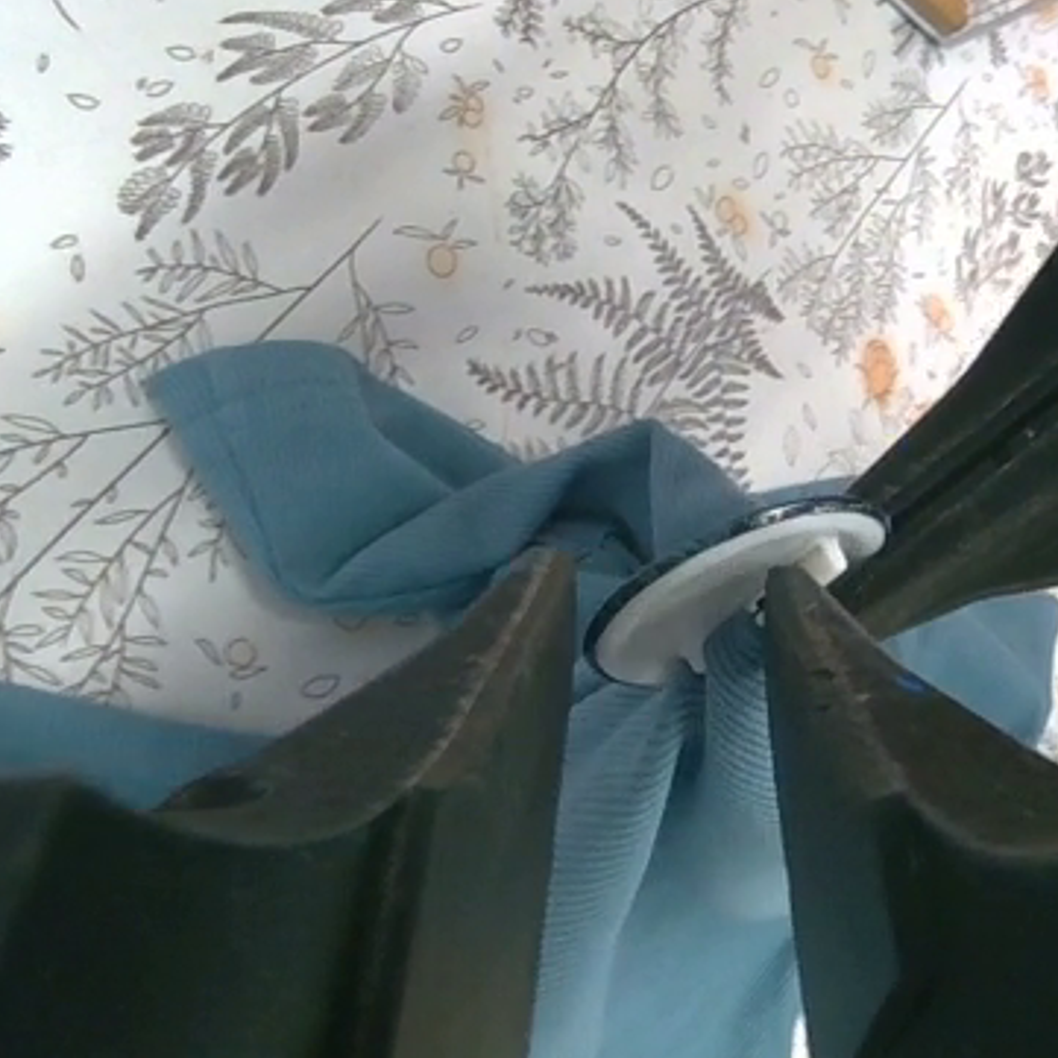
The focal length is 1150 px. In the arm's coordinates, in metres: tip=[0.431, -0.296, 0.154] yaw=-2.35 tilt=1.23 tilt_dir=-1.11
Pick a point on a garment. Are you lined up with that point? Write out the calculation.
Garment: at (669, 1003)
Spot straight below the gripper: (664, 583)
Gap right in the picture ≈ 0.115 m
Gap up in the picture ≈ -0.090 m
Picture right, in the arm's axes = (cos(yaw), sin(yaw)) = (cos(-2.35), sin(-2.35)) = (-0.703, -0.711)
Picture up, in the arm's axes = (-sin(yaw), cos(yaw)) = (0.711, -0.703)
Move = gap right × picture right + gap up × picture up = 0.115 × (-0.703, -0.711) + (-0.090) × (0.711, -0.703) = (-0.145, -0.018) m
New position = tip + move = (0.431, -0.296) + (-0.145, -0.018) = (0.286, -0.314) m
Length of the move = √((-0.145)² + (-0.018)²) = 0.146 m
Lined up (within 0.02 m)? 0.146 ≥ 0.02, so no
